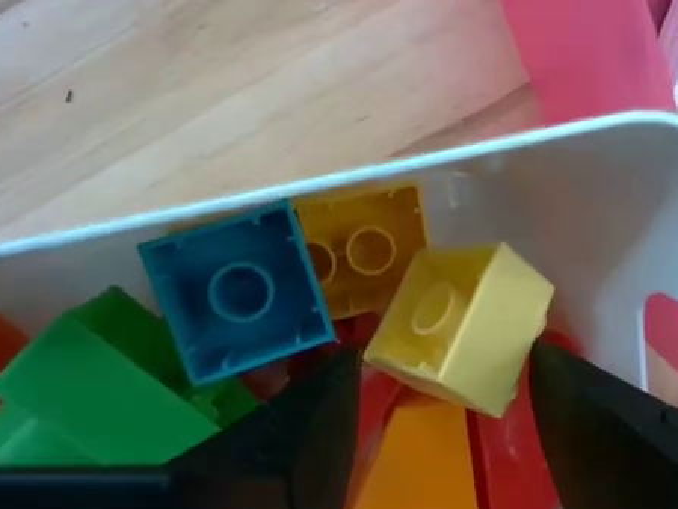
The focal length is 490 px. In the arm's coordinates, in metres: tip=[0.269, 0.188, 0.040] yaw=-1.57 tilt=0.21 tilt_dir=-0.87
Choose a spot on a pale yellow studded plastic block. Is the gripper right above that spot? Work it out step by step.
Pale yellow studded plastic block: pixel (459, 328)
Spot straight below the gripper: (449, 362)
Gap right in the image ≈ 0.000 m
Gap up in the image ≈ 0.010 m
Image right, in the arm's axes = (cos(yaw), sin(yaw)) = (cos(-1.57), sin(-1.57)) = (0.001, -1.000)
Image up, in the arm's axes = (-sin(yaw), cos(yaw)) = (1.000, 0.001)
Move = gap right * image right + gap up * image up = 0.000 * (0.001, -1.000) + 0.010 * (1.000, 0.001) = (0.010, 0.000) m
Goal = tip + move = (0.269, 0.188) + (0.010, 0.000) = (0.279, 0.188) m
Length of the move = sqrt(0.010^2 + 0.000^2) = 0.010 m
Lined up (within 0.02 m)? 0.010 < 0.02, so yes
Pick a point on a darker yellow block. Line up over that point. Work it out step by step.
Darker yellow block: pixel (358, 245)
Spot straight below the gripper: (449, 362)
Gap right in the image ≈ -0.018 m
Gap up in the image ≈ 0.022 m
Image right, in the arm's axes = (cos(yaw), sin(yaw)) = (cos(-1.57), sin(-1.57)) = (0.001, -1.000)
Image up, in the arm's axes = (-sin(yaw), cos(yaw)) = (1.000, 0.001)
Move = gap right * image right + gap up * image up = -0.018 * (0.001, -1.000) + 0.022 * (1.000, 0.001) = (0.022, 0.018) m
Goal = tip + move = (0.269, 0.188) + (0.022, 0.018) = (0.291, 0.206) m
Length of the move = sqrt(0.022^2 + 0.018^2) = 0.028 m
Lined up to begin with (within 0.02 m)? 0.028 >= 0.02, so no
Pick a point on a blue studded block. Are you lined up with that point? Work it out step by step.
Blue studded block: pixel (237, 292)
Spot straight below the gripper: (449, 362)
Gap right in the image ≈ -0.046 m
Gap up in the image ≈ 0.016 m
Image right, in the arm's axes = (cos(yaw), sin(yaw)) = (cos(-1.57), sin(-1.57)) = (0.001, -1.000)
Image up, in the arm's axes = (-sin(yaw), cos(yaw)) = (1.000, 0.001)
Move = gap right * image right + gap up * image up = -0.046 * (0.001, -1.000) + 0.016 * (1.000, 0.001) = (0.016, 0.046) m
Goal = tip + move = (0.269, 0.188) + (0.016, 0.046) = (0.285, 0.234) m
Length of the move = sqrt(0.016^2 + 0.046^2) = 0.049 m
Lined up (within 0.02 m)? 0.049 >= 0.02, so no
